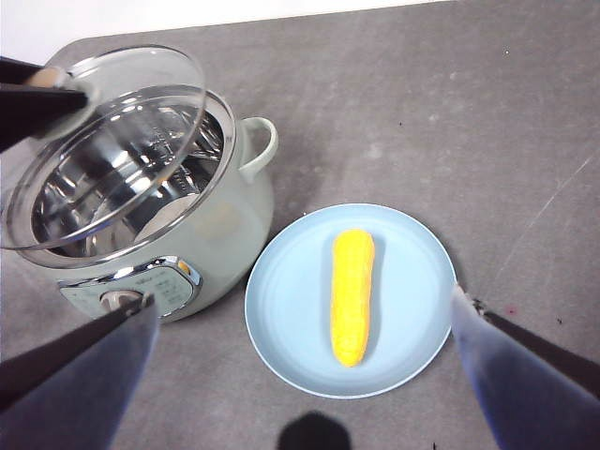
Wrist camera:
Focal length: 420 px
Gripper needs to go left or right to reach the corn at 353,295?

Right, as far as I can tell.

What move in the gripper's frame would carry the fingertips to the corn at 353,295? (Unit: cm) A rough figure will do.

The hand-frame displacement from the fingertips to the corn at 353,295 is 4 centimetres to the right, 12 centimetres down and 21 centimetres forward.

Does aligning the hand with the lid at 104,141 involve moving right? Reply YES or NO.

NO.

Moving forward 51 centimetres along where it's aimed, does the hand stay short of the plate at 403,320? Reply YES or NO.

NO.

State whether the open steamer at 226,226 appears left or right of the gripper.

Left, as far as I can tell.

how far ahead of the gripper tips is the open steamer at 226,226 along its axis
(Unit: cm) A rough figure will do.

It's 25 centimetres.

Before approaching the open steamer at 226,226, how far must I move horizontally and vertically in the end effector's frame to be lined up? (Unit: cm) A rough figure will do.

It's 7 centimetres to the left and 7 centimetres down.

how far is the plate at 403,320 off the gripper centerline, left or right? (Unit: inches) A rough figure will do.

3 inches to the right, more or less.

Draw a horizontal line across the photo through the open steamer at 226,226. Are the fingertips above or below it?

In the photo, the fingertips are below the open steamer at 226,226.

